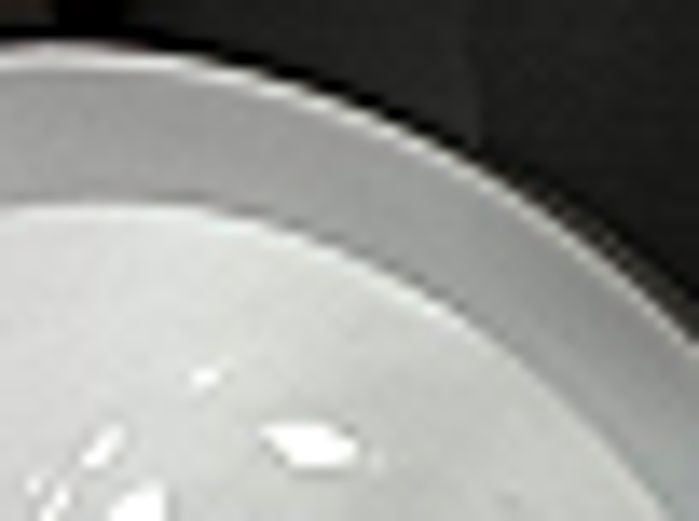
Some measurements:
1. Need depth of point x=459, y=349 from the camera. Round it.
about 14 cm
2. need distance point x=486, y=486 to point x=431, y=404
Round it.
about 1 cm
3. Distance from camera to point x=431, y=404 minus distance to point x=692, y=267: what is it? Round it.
about -26 cm
